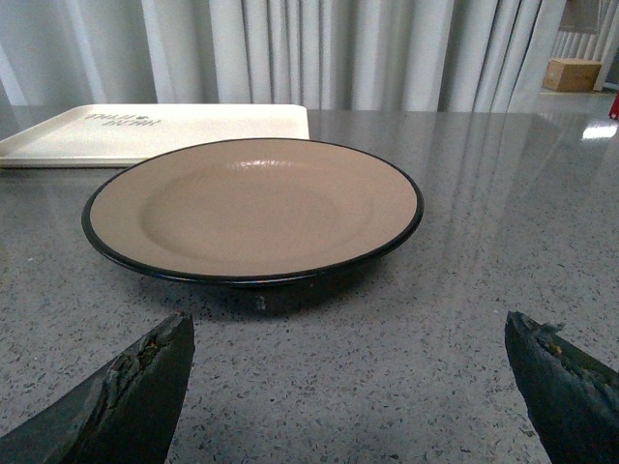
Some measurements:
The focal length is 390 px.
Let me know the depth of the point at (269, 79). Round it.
Approximately 27 in.

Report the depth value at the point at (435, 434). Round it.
Approximately 6 in.

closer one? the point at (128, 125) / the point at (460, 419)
The point at (460, 419).

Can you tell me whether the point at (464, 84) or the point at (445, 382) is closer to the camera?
The point at (445, 382).

